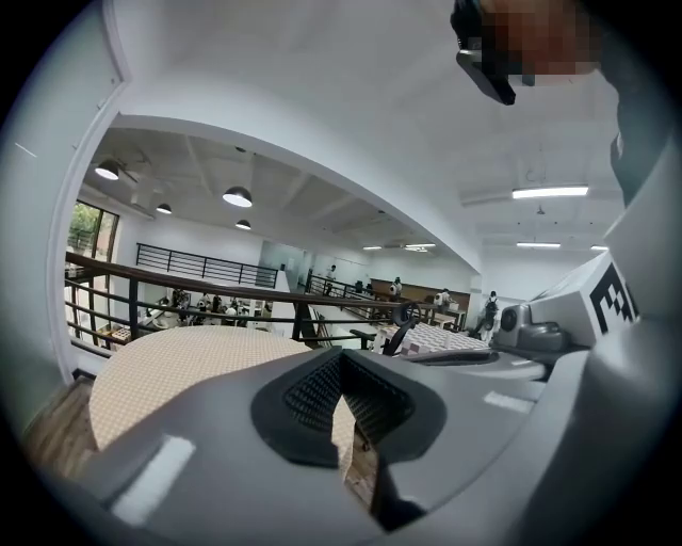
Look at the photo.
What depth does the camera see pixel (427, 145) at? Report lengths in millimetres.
Looks like 2341 mm.
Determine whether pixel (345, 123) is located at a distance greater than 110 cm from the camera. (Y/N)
Y.
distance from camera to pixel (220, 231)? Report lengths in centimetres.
Maybe 596.6 cm.
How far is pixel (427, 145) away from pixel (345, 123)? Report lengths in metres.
My estimate is 1.846 m.
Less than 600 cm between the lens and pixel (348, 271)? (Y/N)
N.
